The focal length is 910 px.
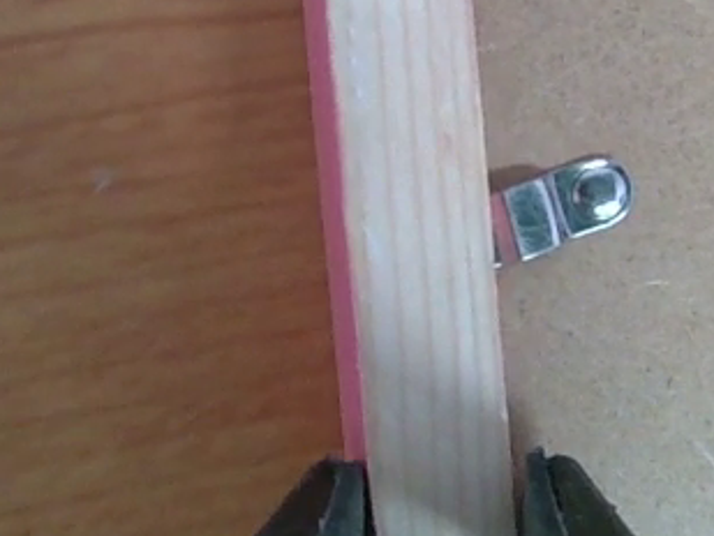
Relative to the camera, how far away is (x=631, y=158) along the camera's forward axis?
0.345 ft

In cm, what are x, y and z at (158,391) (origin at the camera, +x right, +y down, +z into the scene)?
(-2.1, 1.3, 10.2)

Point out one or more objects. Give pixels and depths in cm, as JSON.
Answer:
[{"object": "small metal clip", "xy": [564, 206], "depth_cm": 10.2}]

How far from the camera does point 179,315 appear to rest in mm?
102

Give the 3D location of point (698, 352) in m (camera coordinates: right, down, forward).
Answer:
(0.042, 0.010, 0.109)

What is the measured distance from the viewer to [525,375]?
0.347ft

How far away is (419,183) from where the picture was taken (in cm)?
8.6

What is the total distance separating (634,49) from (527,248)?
0.028m

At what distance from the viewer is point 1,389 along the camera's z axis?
9.9 centimetres

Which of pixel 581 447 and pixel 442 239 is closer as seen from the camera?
pixel 442 239

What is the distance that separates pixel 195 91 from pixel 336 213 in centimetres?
2.3

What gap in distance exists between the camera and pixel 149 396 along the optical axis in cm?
10.2

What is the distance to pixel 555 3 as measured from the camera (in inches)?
4.01

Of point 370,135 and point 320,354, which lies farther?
point 320,354

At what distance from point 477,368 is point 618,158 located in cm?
3.4

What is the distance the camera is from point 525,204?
0.330 feet
